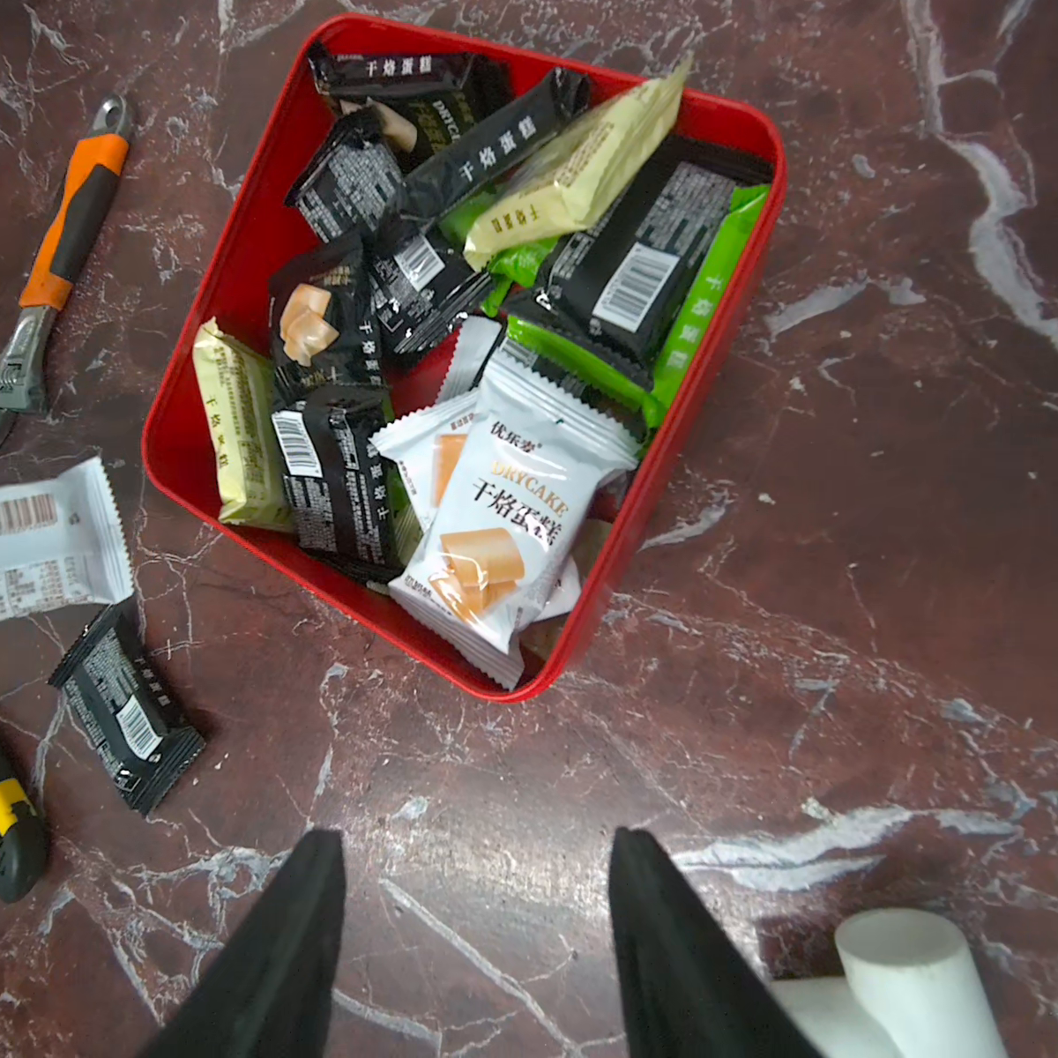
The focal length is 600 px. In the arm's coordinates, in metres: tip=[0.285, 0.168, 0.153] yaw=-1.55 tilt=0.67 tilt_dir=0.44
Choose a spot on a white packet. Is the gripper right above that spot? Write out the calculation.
White packet: at (543, 450)
Where the gripper would land: (591, 716)
Gap right in the picture ≈ -0.005 m
Gap up in the picture ≈ 0.083 m
Picture right, in the arm's axes = (cos(yaw), sin(yaw)) = (cos(-1.55), sin(-1.55)) = (0.021, -1.000)
Picture up, in the arm's axes = (-sin(yaw), cos(yaw)) = (1.000, 0.021)
Move = gap right · picture right + gap up · picture up = -0.005 · (0.021, -1.000) + 0.083 · (1.000, 0.021) = (0.083, 0.007) m
New position = tip + move = (0.285, 0.168) + (0.083, 0.007) = (0.368, 0.175) m
Distance to move = √(0.083² + 0.007²) = 0.083 m
Lined up (within 0.02 m)? 0.083 ≥ 0.02, so no
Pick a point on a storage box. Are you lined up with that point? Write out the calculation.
Storage box: at (267, 236)
Where the gripper would land: (591, 716)
Gap right in the picture ≈ -0.124 m
Gap up in the picture ≈ 0.182 m
Picture right, in the arm's axes = (cos(yaw), sin(yaw)) = (cos(-1.55), sin(-1.55)) = (0.021, -1.000)
Picture up, in the arm's axes = (-sin(yaw), cos(yaw)) = (1.000, 0.021)
Move = gap right · picture right + gap up · picture up = -0.124 · (0.021, -1.000) + 0.182 · (1.000, 0.021) = (0.179, 0.128) m
New position = tip + move = (0.285, 0.168) + (0.179, 0.128) = (0.464, 0.296) m
Distance to move = √(0.179² + 0.128²) = 0.220 m
Lined up (within 0.02 m)? 0.220 ≥ 0.02, so no
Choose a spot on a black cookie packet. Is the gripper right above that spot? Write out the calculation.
Black cookie packet: at (343, 192)
Where the gripper would land: (591, 716)
Gap right in the picture ≈ -0.088 m
Gap up in the picture ≈ 0.193 m
Picture right, in the arm's axes = (cos(yaw), sin(yaw)) = (cos(-1.55), sin(-1.55)) = (0.021, -1.000)
Picture up, in the arm's axes = (-sin(yaw), cos(yaw)) = (1.000, 0.021)
Move = gap right · picture right + gap up · picture up = -0.088 · (0.021, -1.000) + 0.193 · (1.000, 0.021) = (0.191, 0.092) m
New position = tip + move = (0.285, 0.168) + (0.191, 0.092) = (0.476, 0.260) m
Distance to move = √(0.191² + 0.092²) = 0.212 m
Lined up (within 0.02 m)? 0.212 ≥ 0.02, so no
